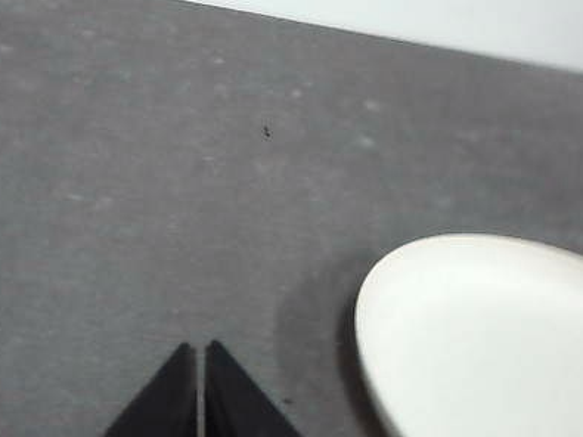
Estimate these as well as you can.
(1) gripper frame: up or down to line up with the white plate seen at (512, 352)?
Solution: down
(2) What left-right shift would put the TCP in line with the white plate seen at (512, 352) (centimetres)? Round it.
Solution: right: 15 cm
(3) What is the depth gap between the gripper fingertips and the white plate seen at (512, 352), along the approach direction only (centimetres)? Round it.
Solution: 17 cm
